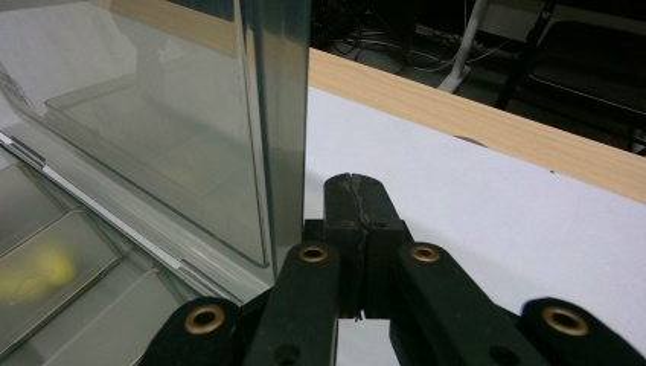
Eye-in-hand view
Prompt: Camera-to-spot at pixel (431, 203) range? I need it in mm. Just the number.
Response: 199

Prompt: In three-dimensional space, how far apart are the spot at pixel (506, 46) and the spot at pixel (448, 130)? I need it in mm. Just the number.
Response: 1662

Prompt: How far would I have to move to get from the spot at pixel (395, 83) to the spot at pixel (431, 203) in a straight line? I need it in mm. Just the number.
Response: 178

